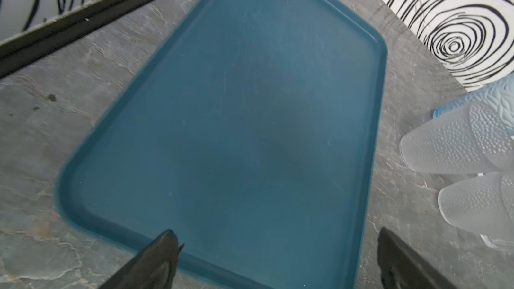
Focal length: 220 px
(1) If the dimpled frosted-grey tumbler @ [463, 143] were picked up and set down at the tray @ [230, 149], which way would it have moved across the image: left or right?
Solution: left
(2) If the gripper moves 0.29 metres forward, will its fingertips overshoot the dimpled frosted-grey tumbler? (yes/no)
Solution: Yes.
